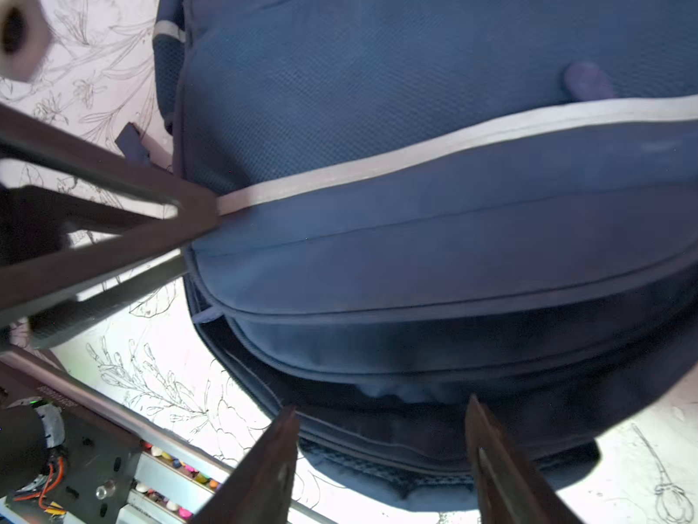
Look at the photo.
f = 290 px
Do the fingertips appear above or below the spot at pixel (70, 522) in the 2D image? above
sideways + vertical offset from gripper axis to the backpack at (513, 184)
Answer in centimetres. 5.0 cm right and 6.0 cm up
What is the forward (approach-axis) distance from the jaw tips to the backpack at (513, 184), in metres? 0.052 m
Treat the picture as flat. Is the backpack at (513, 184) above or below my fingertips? above
